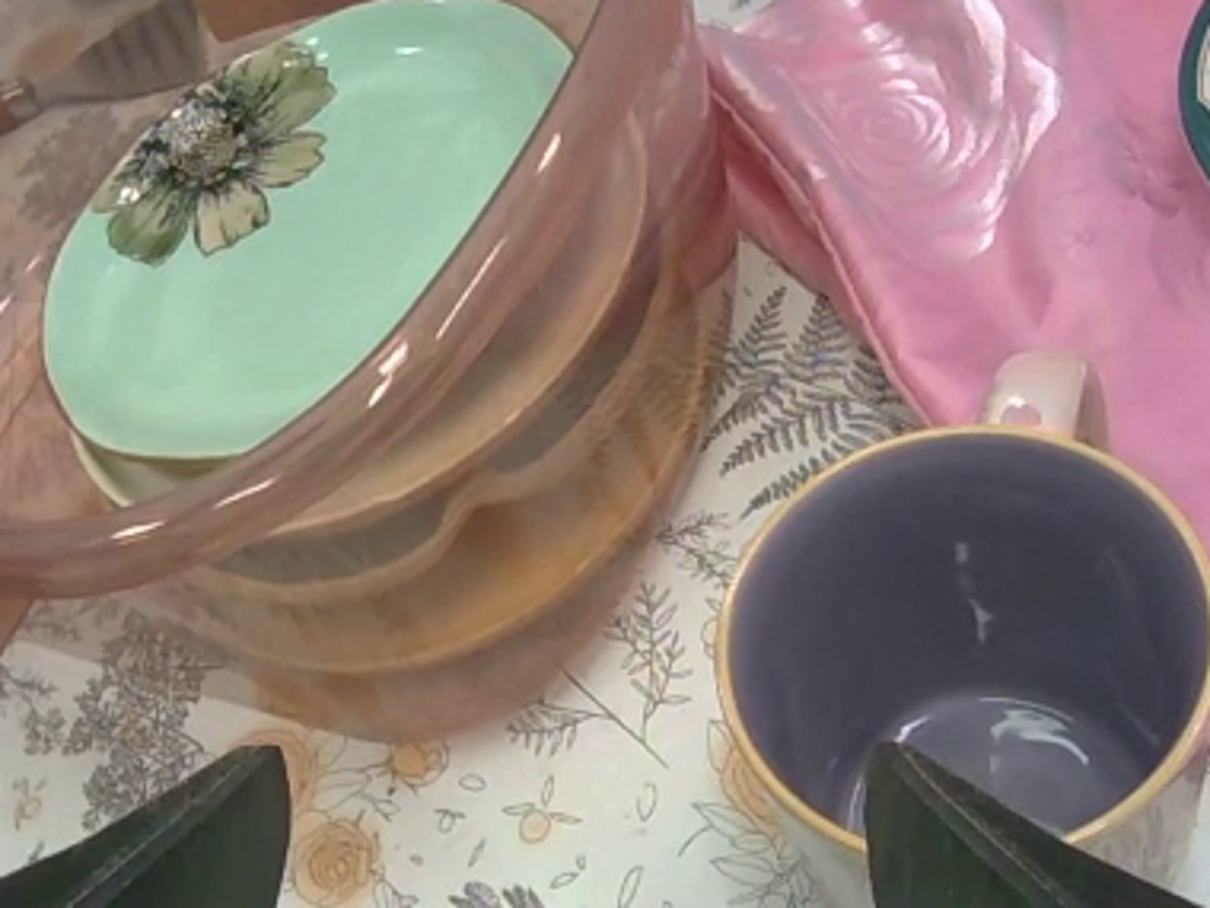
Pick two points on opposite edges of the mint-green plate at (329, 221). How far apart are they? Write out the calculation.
Physical span ≈ 19.7 cm
Edge pixels: (74, 425), (497, 1)
Apparent span = √((497 − 74)² + (425 − 1)²) = 599 px
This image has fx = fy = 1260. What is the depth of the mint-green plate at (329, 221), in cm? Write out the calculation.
Depth = focal length × physical span / apparent span = 1260 × 19.7 / 599 = 41.4 cm
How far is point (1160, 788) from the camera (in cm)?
19.0
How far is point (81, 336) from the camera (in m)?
0.410
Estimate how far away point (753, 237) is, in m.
0.434
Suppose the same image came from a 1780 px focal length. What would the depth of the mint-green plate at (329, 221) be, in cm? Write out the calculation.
Depth = focal length × physical span / apparent span = 1780 × 19.7 / 599 = 58.5 cm
